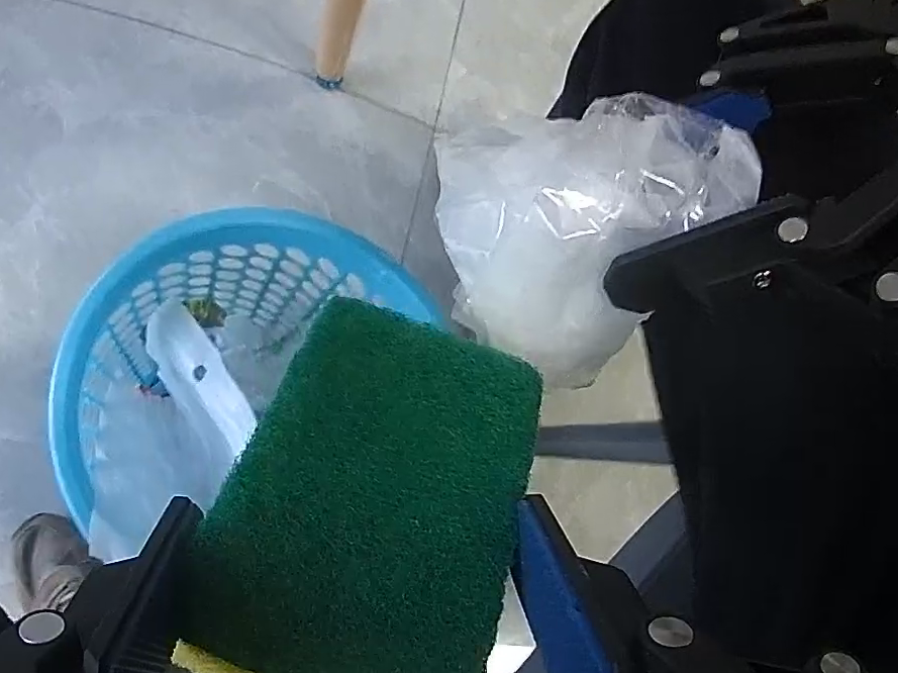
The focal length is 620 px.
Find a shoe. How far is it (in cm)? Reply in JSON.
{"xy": [51, 559], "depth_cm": 48.4}
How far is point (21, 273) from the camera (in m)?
0.576
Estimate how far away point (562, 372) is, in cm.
17.0
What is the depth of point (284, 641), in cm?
9.5
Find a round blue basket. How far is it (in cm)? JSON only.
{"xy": [270, 268], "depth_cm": 46.6}
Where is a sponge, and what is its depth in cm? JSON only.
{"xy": [354, 550], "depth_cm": 10.7}
